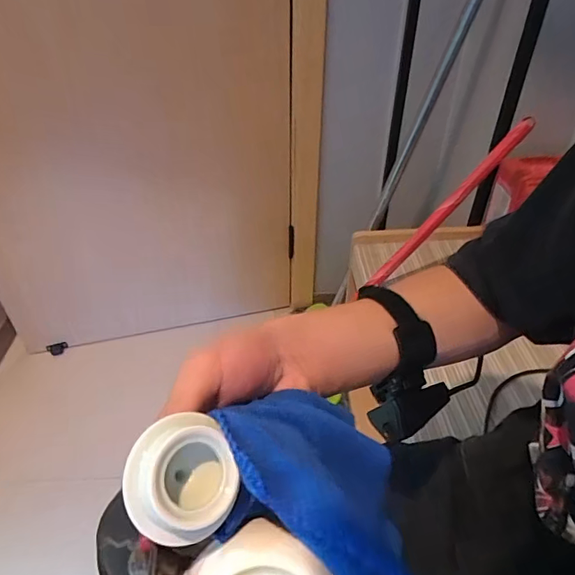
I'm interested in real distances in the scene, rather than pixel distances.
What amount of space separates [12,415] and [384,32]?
1330 mm

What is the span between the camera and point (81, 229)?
99.6cm

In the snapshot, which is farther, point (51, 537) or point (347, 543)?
point (51, 537)

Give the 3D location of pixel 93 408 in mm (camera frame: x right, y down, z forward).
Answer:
(-488, 302, 1163)

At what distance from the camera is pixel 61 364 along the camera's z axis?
1142 millimetres

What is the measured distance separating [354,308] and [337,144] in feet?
3.524

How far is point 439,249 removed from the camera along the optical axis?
3.031 feet

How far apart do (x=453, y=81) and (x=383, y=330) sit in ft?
2.878

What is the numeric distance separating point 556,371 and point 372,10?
1134mm

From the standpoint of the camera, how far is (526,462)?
15.80 inches

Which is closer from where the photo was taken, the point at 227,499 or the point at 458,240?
the point at 227,499

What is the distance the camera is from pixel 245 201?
4.060 feet

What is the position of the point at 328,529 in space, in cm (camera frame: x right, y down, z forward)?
(1.7, 10.4, 19.9)

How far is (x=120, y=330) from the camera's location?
1198mm

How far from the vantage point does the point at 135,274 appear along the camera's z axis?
45.46 inches

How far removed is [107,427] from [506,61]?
4.180 ft

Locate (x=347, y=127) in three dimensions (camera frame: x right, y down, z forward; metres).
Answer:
(0.173, -0.468, 1.308)

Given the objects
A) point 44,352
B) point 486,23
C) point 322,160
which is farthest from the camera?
point 322,160

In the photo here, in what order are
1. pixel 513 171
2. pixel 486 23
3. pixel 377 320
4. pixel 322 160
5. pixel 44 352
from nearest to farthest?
pixel 377 320
pixel 513 171
pixel 486 23
pixel 44 352
pixel 322 160

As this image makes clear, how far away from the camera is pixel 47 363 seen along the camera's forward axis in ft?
3.698

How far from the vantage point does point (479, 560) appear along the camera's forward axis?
35.0 cm

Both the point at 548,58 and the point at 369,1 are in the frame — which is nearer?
the point at 548,58

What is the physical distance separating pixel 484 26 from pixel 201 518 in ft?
3.473
